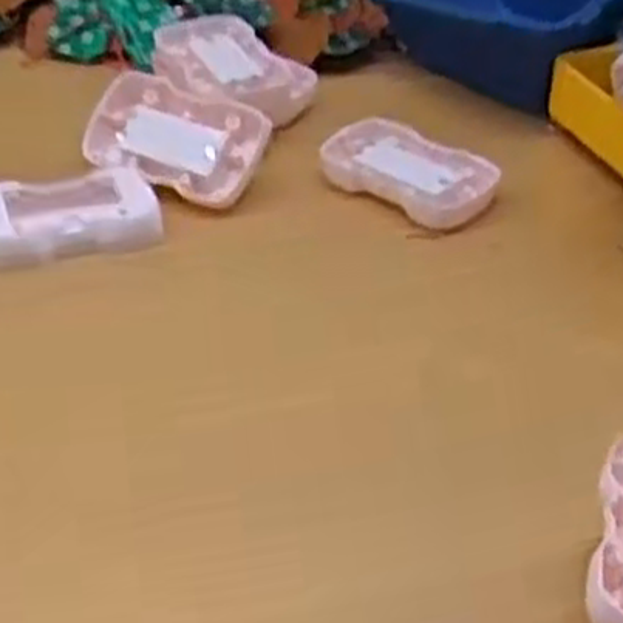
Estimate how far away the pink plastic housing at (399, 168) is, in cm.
54.3
